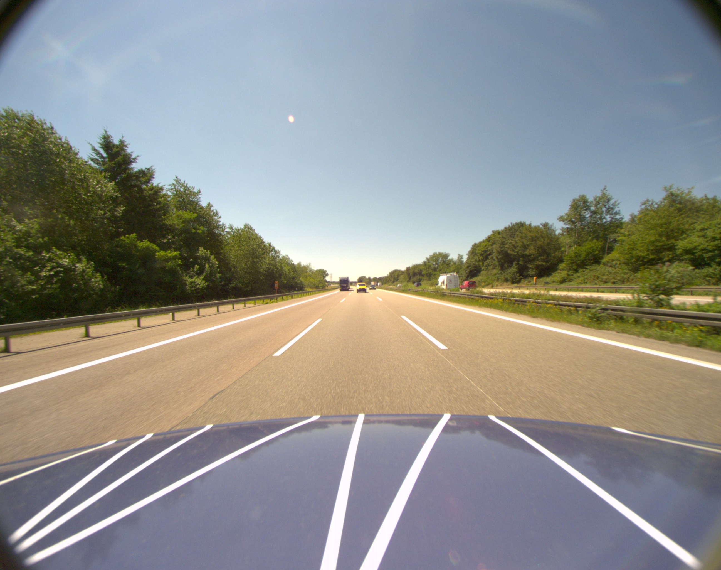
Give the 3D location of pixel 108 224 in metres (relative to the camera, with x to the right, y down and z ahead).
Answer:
(-17.86, -4.43, 17.86)

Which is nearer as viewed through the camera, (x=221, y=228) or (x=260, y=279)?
(x=221, y=228)

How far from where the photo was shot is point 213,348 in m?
7.16

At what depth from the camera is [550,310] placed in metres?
10.7

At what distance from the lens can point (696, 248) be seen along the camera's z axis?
23.1 meters

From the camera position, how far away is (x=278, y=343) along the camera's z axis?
7517 mm

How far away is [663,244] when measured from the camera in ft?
89.9

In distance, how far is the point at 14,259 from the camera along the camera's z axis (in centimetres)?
1128

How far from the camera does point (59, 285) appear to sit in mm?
12060

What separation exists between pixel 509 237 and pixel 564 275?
16.2 m

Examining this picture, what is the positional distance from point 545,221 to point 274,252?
47.9m

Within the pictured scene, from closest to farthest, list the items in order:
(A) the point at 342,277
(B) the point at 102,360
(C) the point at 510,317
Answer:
(B) the point at 102,360 → (C) the point at 510,317 → (A) the point at 342,277

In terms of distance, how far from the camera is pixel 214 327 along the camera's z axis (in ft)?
36.2

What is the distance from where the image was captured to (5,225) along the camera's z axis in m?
11.6

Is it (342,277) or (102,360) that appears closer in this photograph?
(102,360)

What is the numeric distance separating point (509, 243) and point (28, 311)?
60204 millimetres

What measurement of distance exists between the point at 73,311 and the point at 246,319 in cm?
931

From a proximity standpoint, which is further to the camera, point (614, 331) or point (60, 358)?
point (614, 331)

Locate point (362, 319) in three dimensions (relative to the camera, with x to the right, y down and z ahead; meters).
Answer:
(0.02, 1.48, 11.96)

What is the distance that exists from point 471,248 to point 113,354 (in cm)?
8163

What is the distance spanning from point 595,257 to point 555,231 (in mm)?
12219

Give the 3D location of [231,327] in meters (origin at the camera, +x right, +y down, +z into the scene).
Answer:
(-5.66, 1.70, 10.94)

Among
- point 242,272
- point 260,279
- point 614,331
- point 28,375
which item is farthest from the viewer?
point 260,279
